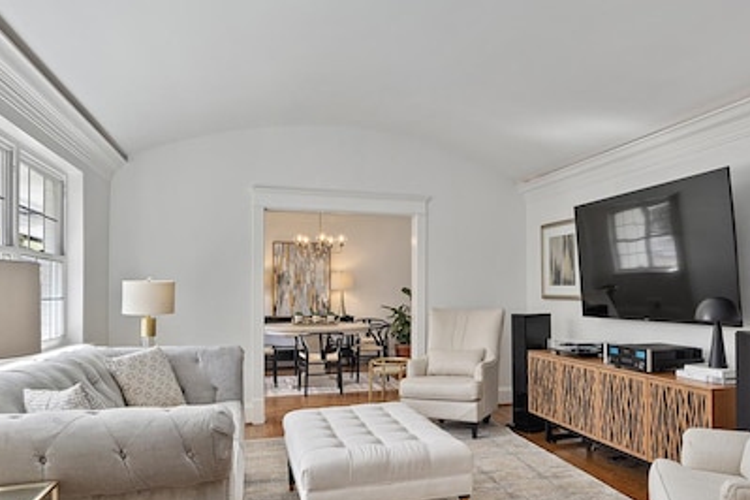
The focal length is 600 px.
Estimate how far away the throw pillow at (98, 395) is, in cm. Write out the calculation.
Endpoints: (79, 386), (123, 406)
True size ~ 21.2 cm
Size in pixels = sqrt((123 - 79)**2 + (406 - 386)**2) = 48 px
Depth = focal length * true size / size in pixels = 600 * 21.2 / 48 = 265.0 cm
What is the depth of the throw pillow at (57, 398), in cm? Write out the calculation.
Endpoints: (22, 399), (88, 396)
True size ~ 24.5 cm
Size in pixels = sqrt((88 - 22)**2 + (399 - 396)**2) = 66 px
Depth = focal length * true size / size in pixels = 600 * 24.5 / 66 = 222.7 cm
